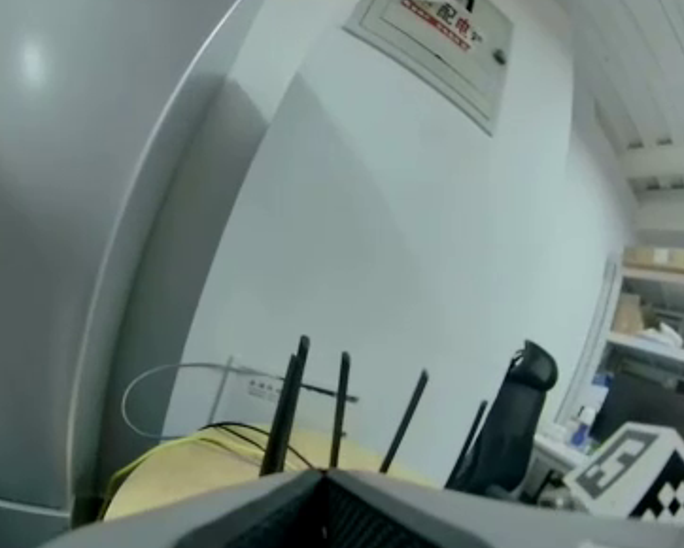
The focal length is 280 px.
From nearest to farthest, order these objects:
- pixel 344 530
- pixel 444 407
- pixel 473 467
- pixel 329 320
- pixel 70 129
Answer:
pixel 344 530 < pixel 70 129 < pixel 329 320 < pixel 444 407 < pixel 473 467

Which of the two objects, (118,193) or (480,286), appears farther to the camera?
(480,286)

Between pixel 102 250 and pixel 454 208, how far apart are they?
27.69 inches

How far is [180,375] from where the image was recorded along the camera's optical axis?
46.7 centimetres

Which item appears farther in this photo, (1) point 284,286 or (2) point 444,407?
(2) point 444,407

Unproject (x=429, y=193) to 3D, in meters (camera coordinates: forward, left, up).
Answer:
(0.665, -0.204, 0.189)

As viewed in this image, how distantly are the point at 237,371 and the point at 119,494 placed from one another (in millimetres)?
328

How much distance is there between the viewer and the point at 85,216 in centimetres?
16.7

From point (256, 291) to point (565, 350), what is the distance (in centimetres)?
165.1

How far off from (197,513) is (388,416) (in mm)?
678

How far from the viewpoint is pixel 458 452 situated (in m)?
0.760

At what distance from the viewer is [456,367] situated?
0.724 m

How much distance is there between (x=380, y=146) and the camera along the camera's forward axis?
2.013 feet

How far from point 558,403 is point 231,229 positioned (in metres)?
1.882

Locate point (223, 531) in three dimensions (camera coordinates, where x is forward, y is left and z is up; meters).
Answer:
(0.047, 0.027, -0.061)

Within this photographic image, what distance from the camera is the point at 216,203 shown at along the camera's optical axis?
25.54 inches

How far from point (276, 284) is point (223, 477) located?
0.350 metres

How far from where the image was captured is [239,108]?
26.44 inches

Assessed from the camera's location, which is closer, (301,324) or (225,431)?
(225,431)

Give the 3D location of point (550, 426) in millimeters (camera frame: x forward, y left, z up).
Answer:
(1236, -1155, -754)

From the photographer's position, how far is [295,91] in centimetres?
54.1

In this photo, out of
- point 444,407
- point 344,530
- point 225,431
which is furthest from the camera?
point 444,407

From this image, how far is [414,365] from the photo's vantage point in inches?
26.34
